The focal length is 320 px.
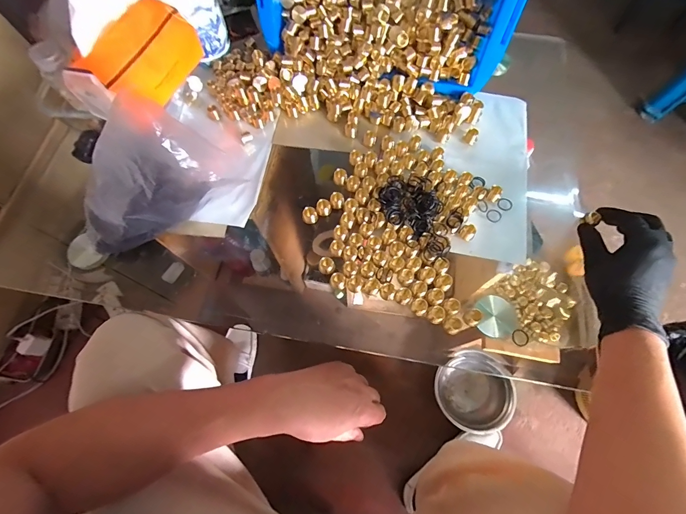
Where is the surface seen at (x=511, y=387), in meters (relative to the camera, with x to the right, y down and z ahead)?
(0.396, 0.306, 0.756)

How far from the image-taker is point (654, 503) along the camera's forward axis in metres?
0.256

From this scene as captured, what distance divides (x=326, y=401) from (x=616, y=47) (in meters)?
1.945

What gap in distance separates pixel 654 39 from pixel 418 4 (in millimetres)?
1478

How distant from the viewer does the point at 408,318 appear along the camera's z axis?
2.888 feet

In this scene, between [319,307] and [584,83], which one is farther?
[584,83]

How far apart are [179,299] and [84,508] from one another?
64.6cm

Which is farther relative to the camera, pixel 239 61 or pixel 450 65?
pixel 239 61

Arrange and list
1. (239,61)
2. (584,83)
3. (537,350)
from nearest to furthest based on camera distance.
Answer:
(239,61) → (537,350) → (584,83)

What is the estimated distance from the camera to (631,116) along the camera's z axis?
118.9 cm

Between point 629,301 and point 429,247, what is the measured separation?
222 mm

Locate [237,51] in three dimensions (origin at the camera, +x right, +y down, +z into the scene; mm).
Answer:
(-182, -355, 554)

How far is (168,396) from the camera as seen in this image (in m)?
0.338

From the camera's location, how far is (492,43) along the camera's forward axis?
434mm

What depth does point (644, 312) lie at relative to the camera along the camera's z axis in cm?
34.2

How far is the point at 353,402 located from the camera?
0.354 meters

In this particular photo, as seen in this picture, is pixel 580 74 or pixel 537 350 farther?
pixel 580 74

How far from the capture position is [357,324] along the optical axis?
2.990ft

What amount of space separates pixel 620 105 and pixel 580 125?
15.7 centimetres

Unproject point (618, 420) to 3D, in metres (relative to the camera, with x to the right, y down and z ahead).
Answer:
(0.263, 0.156, 0.307)

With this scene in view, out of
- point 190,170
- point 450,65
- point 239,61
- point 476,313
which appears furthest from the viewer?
point 239,61

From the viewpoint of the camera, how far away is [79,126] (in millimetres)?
496

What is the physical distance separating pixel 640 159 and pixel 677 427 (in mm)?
1231
